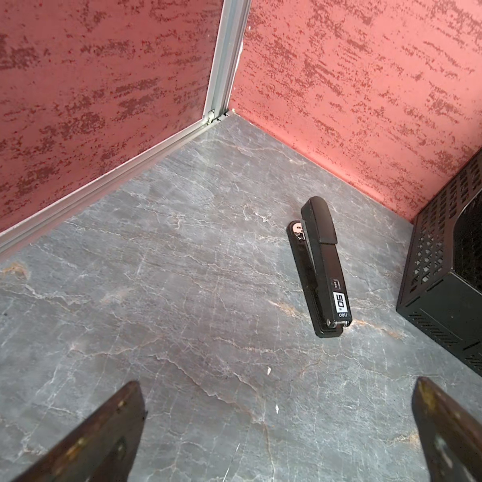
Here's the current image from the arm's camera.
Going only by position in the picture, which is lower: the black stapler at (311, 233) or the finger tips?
the finger tips
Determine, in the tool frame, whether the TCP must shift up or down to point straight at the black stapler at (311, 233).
down
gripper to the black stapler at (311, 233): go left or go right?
right
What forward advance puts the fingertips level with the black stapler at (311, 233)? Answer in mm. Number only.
222
